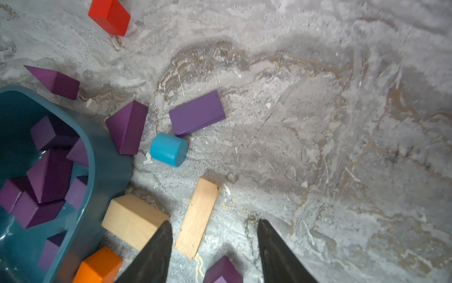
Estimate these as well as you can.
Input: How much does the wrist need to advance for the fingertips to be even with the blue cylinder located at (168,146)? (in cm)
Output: About 7.9 centimetres.
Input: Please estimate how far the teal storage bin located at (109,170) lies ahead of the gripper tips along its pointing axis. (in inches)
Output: About 2.6 inches.
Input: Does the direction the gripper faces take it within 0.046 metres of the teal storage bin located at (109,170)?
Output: No.
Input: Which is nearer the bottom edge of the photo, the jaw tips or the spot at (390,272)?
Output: The spot at (390,272).
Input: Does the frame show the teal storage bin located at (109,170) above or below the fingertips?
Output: Above.
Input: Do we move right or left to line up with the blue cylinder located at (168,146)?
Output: Left.
